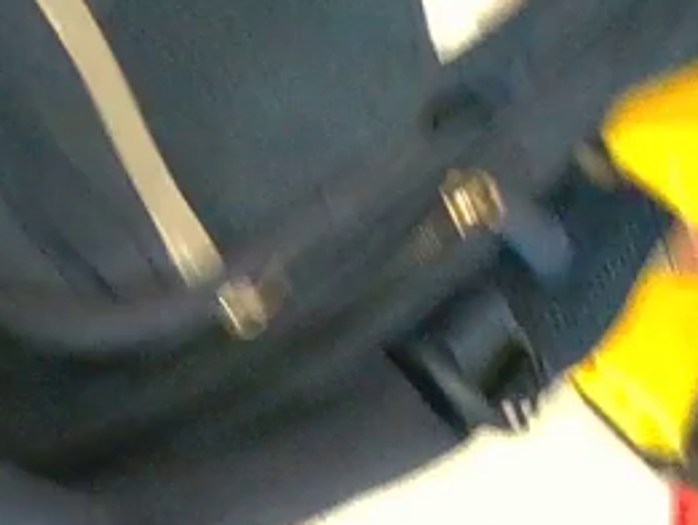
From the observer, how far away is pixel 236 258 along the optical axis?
0.586 feet

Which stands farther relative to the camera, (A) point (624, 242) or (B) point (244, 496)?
(A) point (624, 242)

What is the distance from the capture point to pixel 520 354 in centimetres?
25.8

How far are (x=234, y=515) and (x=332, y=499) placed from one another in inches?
1.18

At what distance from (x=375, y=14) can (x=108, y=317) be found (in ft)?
0.321

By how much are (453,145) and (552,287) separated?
0.049 metres

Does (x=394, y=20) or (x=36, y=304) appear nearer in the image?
(x=36, y=304)

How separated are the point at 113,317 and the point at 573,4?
0.180m

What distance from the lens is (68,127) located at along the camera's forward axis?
0.510 ft

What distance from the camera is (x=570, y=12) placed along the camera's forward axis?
0.971 ft

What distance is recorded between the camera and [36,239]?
159 mm

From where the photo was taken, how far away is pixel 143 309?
0.167 meters

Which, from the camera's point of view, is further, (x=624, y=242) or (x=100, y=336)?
(x=624, y=242)

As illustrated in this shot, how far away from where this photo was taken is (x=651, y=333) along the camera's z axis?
0.323 m

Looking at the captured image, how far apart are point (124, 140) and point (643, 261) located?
0.182 m

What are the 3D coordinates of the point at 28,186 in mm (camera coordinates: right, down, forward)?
(-49, -12, 159)

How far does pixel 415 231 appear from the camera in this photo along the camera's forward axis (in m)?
0.238

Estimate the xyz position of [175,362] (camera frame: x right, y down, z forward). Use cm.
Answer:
(-3.1, 1.8, 18.7)

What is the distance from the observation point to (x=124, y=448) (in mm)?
184

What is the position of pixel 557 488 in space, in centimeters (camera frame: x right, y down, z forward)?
(7.4, 8.1, 38.1)

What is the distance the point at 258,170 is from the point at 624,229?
0.143 m
